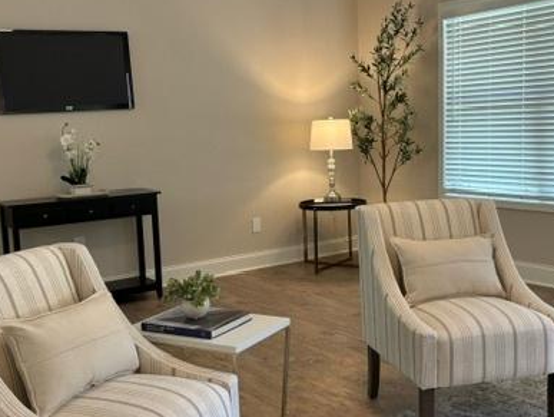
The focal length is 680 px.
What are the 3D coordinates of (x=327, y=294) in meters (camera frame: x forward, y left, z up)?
(4.88, -0.36, -0.62)

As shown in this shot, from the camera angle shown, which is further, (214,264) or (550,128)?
(214,264)

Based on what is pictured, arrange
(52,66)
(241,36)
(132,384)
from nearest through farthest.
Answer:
(132,384), (52,66), (241,36)

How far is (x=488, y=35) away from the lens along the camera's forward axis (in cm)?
508

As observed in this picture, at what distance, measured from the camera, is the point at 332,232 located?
631 centimetres

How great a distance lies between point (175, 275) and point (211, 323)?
3187mm

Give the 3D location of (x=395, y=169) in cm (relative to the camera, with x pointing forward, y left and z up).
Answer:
(596, -104, 34)

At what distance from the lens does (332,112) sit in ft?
20.3

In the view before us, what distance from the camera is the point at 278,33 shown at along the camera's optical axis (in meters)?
5.80

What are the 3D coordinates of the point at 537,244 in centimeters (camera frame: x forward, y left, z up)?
(490, -188, -26)

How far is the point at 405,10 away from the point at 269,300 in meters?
2.67

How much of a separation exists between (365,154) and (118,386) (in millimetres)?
4105

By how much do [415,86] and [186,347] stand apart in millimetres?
4067

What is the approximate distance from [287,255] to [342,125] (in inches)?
50.0

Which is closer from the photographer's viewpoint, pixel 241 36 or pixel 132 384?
pixel 132 384

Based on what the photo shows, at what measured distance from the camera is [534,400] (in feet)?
9.53

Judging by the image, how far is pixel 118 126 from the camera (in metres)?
5.07

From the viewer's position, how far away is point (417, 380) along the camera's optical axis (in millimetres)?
2487

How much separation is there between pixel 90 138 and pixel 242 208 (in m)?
1.41

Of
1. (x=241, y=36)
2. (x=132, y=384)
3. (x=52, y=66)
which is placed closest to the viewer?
(x=132, y=384)

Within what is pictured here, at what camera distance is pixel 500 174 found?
16.8 ft

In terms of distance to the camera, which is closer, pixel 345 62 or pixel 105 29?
pixel 105 29

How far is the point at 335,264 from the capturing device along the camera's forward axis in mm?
5764
